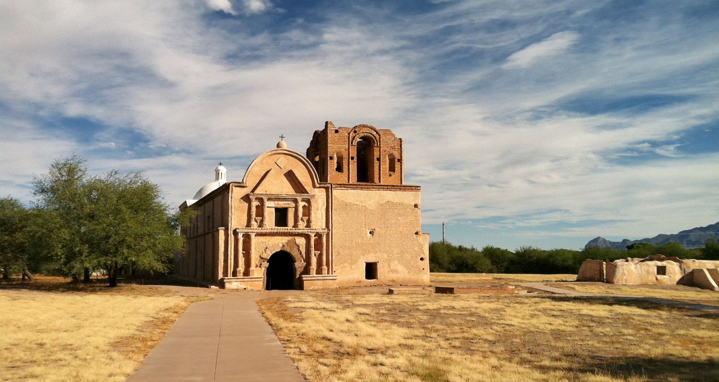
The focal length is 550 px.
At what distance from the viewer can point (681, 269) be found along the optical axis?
1353 inches

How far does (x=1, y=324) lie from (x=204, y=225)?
21.3m

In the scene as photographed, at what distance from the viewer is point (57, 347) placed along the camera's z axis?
10992 millimetres

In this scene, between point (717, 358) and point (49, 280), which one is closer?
point (717, 358)

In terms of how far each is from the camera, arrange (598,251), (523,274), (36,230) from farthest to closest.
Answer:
(598,251) > (523,274) > (36,230)

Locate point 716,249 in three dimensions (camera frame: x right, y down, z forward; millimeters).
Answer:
(38017, 6260, 58562)

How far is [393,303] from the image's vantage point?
68.5ft

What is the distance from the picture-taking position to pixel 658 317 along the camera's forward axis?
17250mm

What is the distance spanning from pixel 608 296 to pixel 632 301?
107 inches

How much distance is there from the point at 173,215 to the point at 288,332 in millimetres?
21017

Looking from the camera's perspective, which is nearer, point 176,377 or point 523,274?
point 176,377

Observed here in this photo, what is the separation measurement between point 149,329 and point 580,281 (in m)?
29.9

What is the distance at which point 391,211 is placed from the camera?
32.2 meters

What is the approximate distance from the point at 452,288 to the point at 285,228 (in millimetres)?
9440

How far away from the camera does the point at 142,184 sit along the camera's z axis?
96.2 feet

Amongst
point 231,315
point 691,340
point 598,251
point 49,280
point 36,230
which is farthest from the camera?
point 598,251

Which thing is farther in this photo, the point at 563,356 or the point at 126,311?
the point at 126,311

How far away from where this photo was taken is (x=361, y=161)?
117 ft

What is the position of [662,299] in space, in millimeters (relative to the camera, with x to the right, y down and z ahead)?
(12702, 4566, 23047)

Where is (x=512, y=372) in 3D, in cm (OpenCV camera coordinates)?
(255, 303, 916)

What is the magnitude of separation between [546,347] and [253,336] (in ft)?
21.2

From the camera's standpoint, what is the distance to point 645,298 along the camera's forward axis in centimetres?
2423

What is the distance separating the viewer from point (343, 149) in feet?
109
